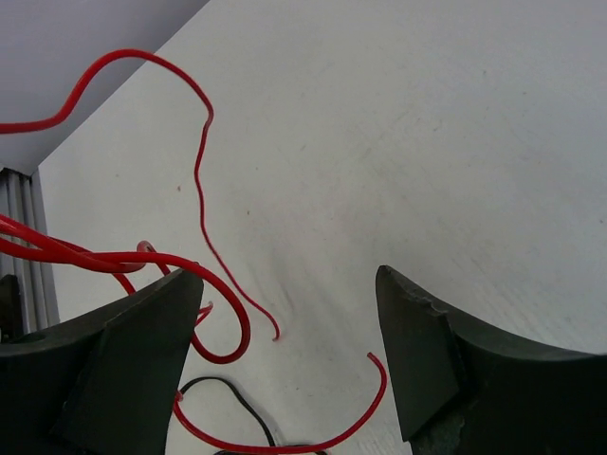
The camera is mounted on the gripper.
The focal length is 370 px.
Q: Give the depth of point x=33, y=153 relative to the camera. Measure in inches.
A: 23.8 inches
Q: depth from camera for point x=544, y=190
Measure in inches.
A: 9.8 inches
Q: In three-dimensional space, how far apart are point x=192, y=416 and point x=136, y=409? Measure in inches.
A: 10.0 inches
